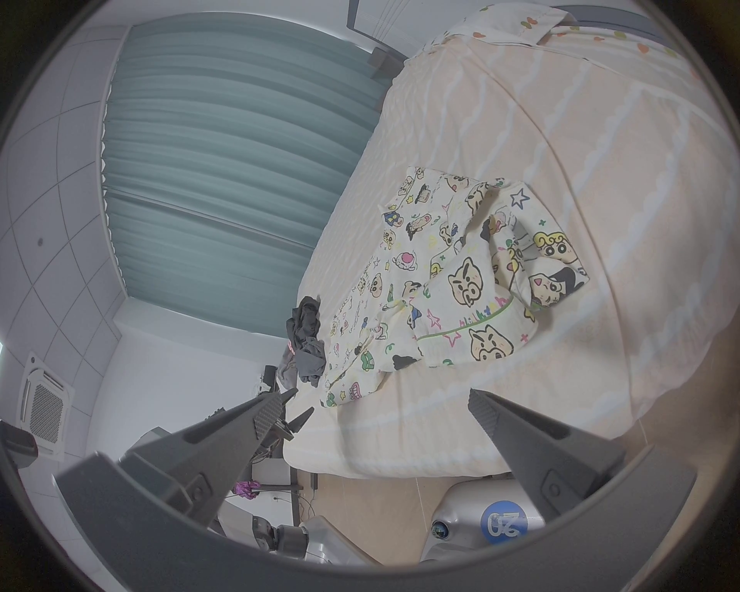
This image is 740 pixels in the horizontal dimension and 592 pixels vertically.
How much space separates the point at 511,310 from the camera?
137 millimetres

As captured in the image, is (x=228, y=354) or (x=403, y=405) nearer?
(x=403, y=405)

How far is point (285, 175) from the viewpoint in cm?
138.2

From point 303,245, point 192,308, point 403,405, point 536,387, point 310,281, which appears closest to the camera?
point 536,387

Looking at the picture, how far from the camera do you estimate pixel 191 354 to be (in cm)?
194.8

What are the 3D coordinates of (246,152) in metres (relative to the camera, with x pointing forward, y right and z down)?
(1.171, -0.941, -1.092)

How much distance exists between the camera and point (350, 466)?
1.221ft

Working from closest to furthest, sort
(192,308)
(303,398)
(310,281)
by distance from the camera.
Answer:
(303,398), (310,281), (192,308)

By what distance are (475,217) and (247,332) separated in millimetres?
3067

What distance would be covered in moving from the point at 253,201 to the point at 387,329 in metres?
1.729

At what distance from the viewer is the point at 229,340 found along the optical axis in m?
2.348

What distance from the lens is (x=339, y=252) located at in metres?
0.859

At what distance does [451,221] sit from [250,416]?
30.4 cm

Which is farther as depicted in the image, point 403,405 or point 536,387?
point 403,405

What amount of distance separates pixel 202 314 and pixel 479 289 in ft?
10.135

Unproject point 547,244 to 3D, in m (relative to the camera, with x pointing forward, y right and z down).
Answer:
(0.154, 0.176, -0.051)

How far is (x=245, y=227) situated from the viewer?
1.589m

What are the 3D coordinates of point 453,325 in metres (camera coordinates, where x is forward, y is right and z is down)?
(0.214, 0.094, 0.033)

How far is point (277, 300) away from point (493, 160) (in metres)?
2.411

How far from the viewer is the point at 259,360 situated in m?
2.450

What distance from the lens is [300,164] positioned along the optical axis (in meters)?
1.344

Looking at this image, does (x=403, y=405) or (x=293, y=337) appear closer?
(x=403, y=405)

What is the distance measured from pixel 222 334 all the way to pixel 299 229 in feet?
6.188
